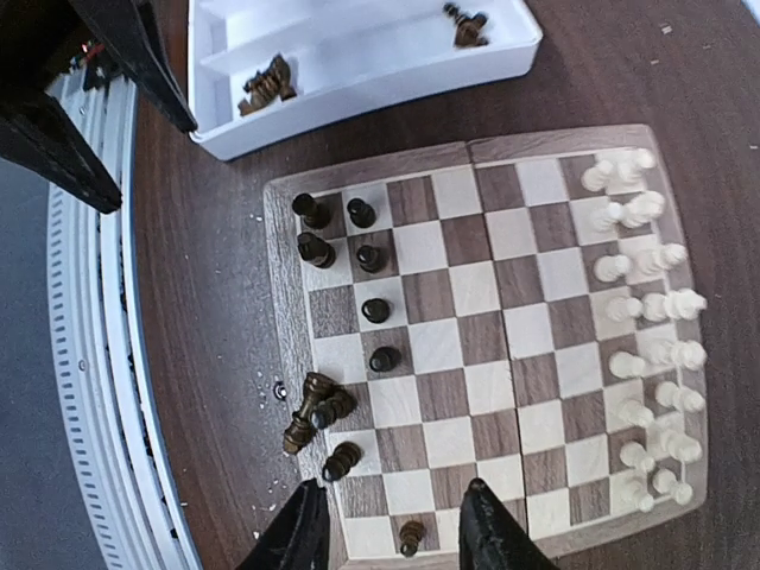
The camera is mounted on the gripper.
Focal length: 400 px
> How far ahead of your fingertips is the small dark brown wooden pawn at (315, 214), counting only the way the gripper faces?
About 0.178 m.
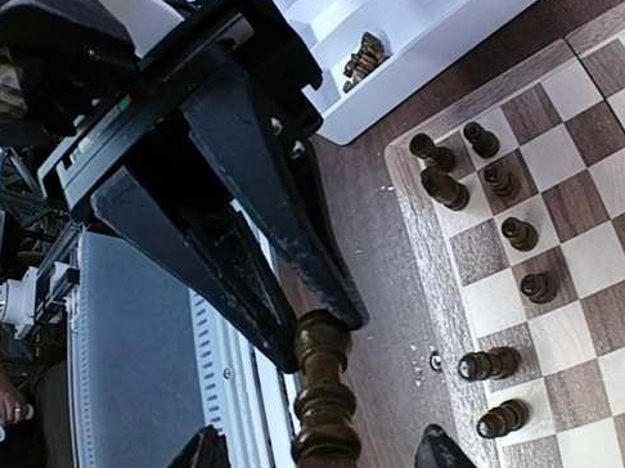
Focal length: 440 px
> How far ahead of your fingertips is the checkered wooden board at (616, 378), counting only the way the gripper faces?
About 0.055 m.
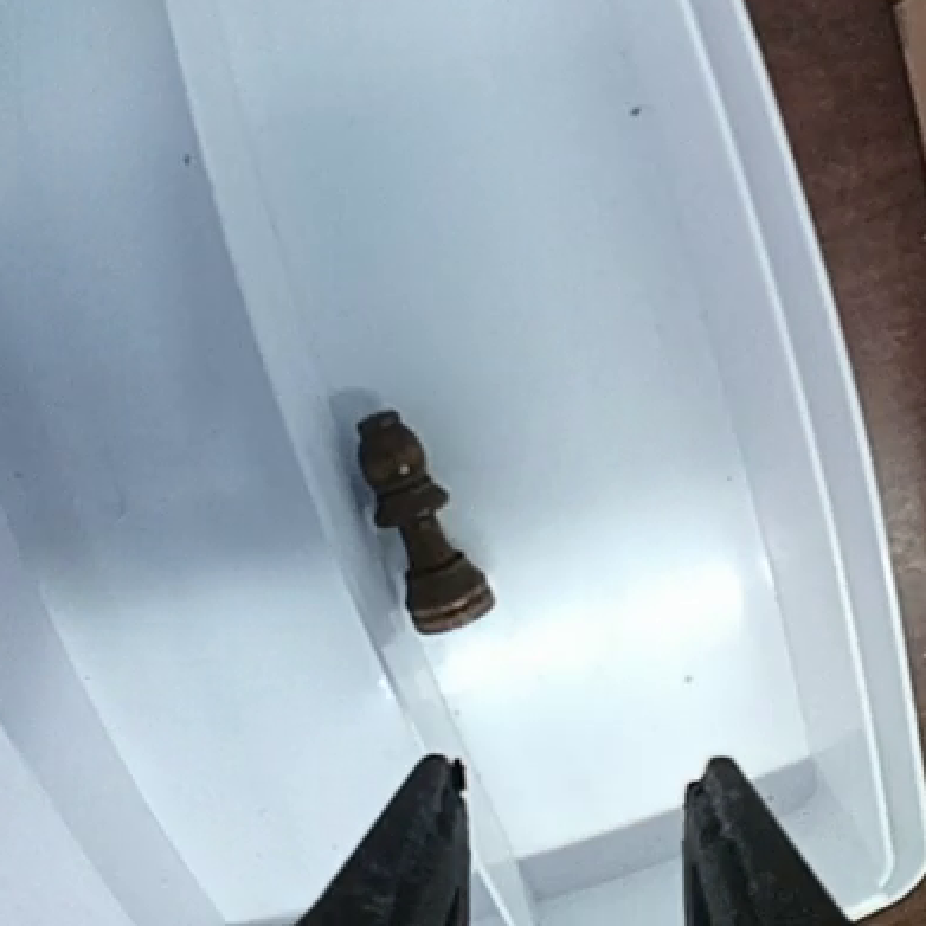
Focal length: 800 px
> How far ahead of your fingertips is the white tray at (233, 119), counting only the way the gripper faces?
About 0.087 m.
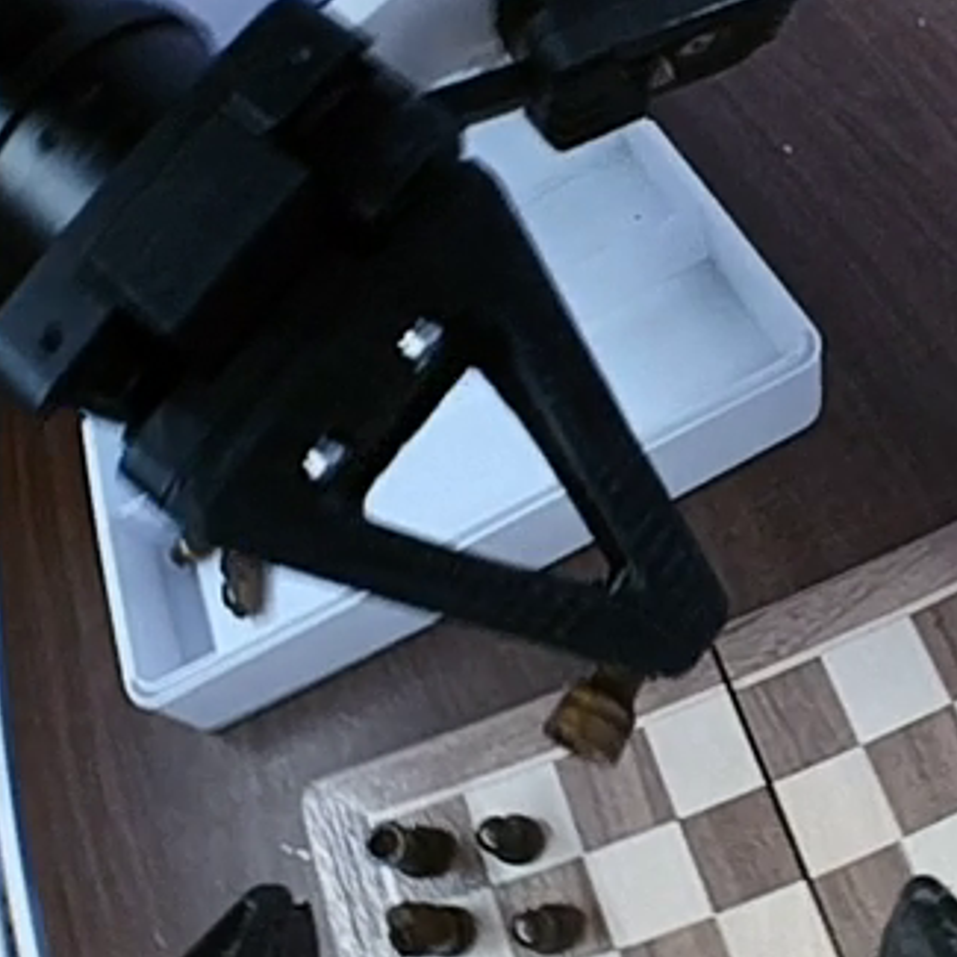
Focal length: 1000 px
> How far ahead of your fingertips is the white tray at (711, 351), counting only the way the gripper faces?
About 0.290 m.
